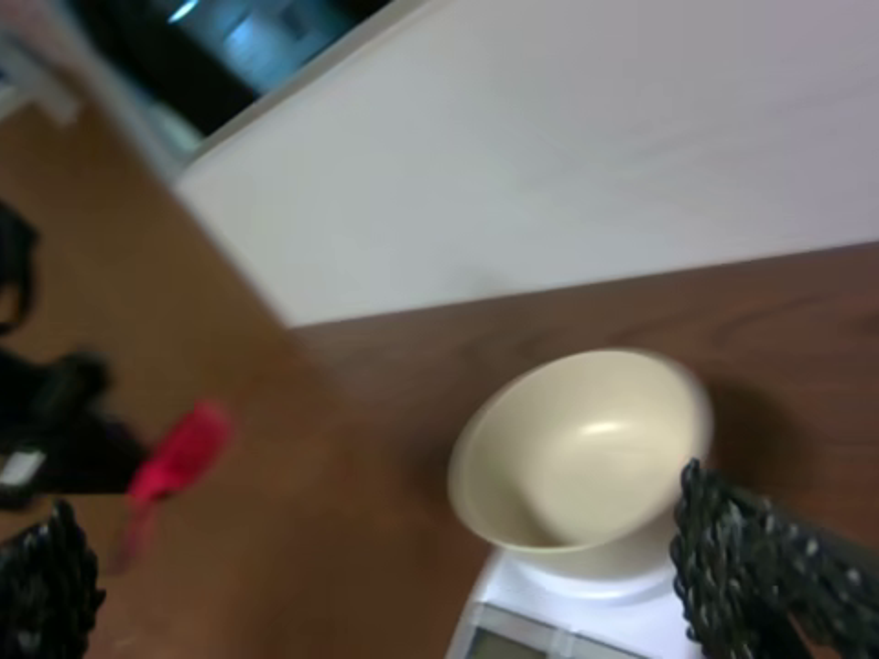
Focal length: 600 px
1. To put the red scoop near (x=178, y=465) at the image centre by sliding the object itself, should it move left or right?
Right
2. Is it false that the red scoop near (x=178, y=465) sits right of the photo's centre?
Yes
